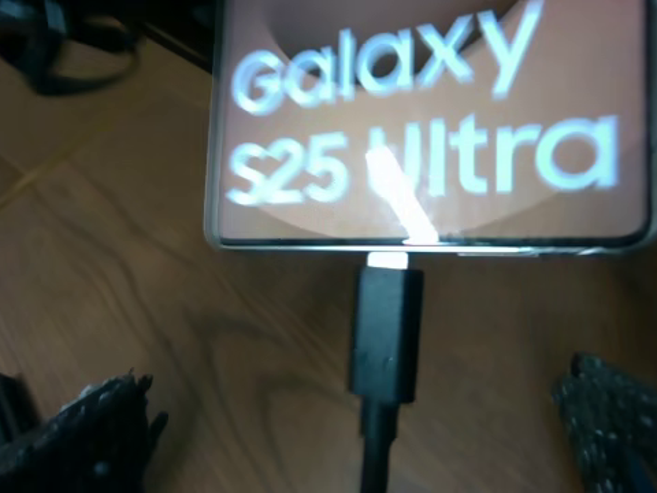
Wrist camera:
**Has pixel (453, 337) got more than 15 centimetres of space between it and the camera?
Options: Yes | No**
Yes

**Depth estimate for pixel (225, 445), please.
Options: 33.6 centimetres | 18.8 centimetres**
33.6 centimetres

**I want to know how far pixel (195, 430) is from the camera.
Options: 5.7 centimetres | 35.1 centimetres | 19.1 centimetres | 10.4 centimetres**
35.1 centimetres

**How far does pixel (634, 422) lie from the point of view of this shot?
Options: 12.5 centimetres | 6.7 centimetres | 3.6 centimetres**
6.7 centimetres

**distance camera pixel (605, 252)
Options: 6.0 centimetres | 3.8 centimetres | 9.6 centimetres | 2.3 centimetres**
6.0 centimetres

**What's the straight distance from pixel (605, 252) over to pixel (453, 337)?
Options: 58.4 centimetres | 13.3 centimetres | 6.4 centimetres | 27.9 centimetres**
27.9 centimetres

